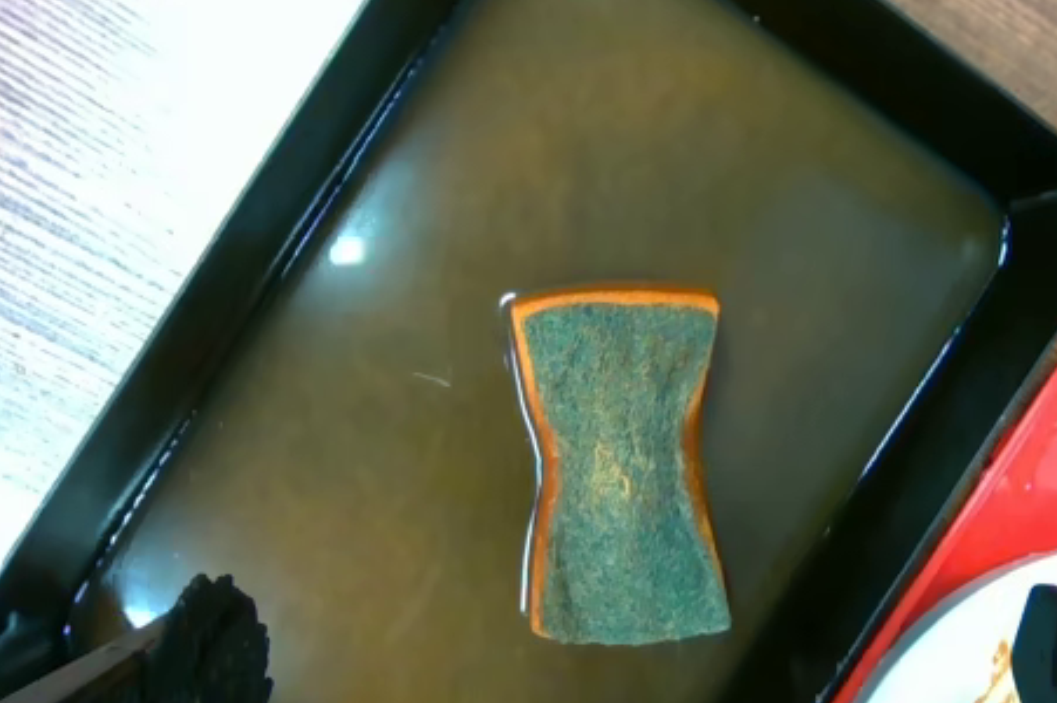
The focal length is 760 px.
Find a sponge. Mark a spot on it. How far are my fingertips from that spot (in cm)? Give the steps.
Where the fingertips would meet: pixel (632, 629), depth ≈ 9.5 cm
Sponge: pixel (619, 465), depth ≈ 19.3 cm
Ahead = object depth - fingertip depth = 19.3 - 9.5 = 9.8 cm
Right of the fingertips ≈ -0.4 cm
Down from the fingertips ≈ -0.7 cm
Total distance = √(ahead² + right² + down²) = √(9.8² + (-0.4)² + (-0.7)²) = 9.8 cm
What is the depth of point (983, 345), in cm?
21.9
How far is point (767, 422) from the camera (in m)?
0.229
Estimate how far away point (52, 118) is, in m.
0.203
